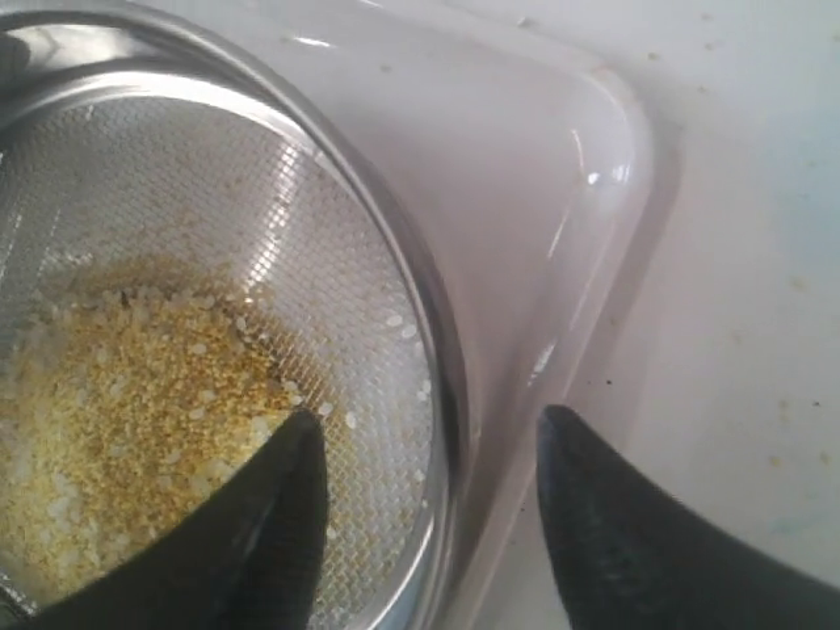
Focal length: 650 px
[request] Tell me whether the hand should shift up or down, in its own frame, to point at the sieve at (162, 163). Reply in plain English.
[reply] It's up.
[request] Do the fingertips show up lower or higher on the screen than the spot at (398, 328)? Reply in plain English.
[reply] In the frame, the fingertips appear lower than the spot at (398, 328).
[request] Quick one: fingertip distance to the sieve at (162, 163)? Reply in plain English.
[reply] Around 13.0 cm to the sieve at (162, 163).
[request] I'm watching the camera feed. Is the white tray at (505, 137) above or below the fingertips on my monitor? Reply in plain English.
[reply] The white tray at (505, 137) appears above the fingertips in the frame.
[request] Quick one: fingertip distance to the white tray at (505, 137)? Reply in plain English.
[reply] Around 9.8 cm to the white tray at (505, 137).
